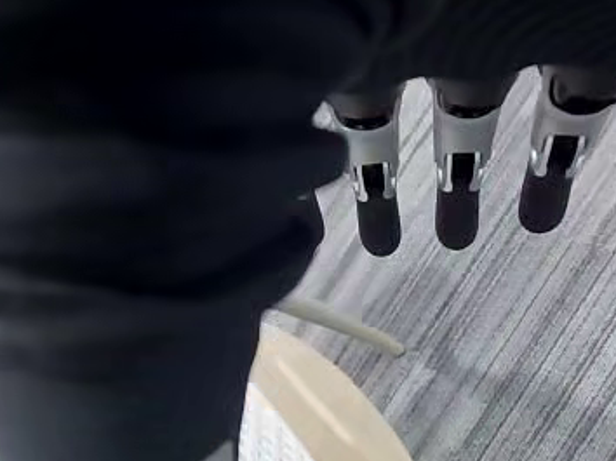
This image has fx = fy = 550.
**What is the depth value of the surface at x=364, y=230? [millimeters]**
187 mm.

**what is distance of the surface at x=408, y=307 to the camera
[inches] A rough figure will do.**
30 in.

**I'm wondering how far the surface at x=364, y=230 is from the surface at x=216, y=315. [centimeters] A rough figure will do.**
13 cm.

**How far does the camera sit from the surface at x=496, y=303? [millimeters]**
676 mm.

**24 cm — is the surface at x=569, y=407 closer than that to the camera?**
No.

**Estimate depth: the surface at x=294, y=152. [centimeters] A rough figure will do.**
6 cm.

